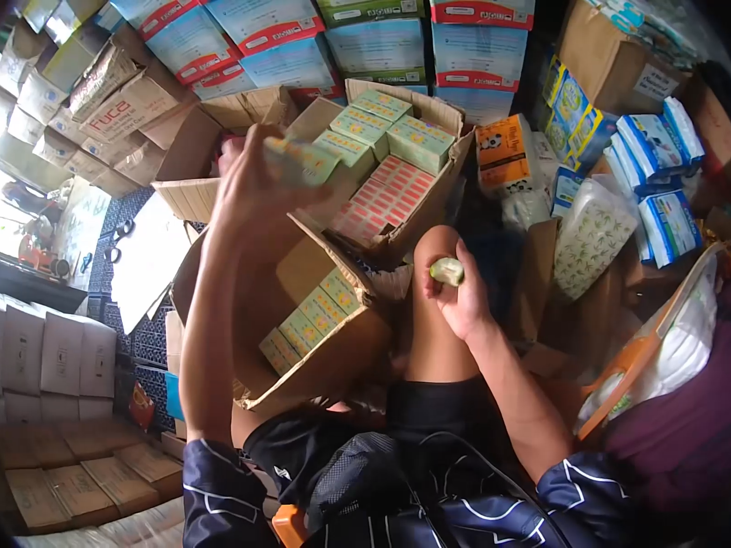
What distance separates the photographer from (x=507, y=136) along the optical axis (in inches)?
31.38

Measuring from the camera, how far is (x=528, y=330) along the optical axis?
585mm

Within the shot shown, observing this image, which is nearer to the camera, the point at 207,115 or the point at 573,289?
the point at 573,289

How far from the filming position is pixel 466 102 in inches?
32.65

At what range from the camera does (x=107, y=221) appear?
1.47m

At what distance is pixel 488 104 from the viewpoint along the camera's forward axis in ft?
2.69

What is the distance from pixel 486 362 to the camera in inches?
13.24

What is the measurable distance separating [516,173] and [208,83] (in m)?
1.16

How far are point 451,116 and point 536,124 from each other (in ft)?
2.56

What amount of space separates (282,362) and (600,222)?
0.84 metres

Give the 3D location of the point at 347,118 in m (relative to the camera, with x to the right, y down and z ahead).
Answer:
(-0.040, -0.369, 0.595)

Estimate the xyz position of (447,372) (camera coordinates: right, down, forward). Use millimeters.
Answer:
(130, 155, 411)

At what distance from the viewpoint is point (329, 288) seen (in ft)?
2.12

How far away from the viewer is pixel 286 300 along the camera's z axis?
30.12 inches

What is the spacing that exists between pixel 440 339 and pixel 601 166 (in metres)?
0.82

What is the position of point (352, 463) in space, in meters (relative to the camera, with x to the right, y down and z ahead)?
(-0.017, 0.273, 0.340)

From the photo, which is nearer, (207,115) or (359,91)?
(359,91)

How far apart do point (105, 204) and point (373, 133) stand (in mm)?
2809

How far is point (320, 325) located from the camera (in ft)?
2.04

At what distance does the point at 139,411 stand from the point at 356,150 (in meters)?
1.58
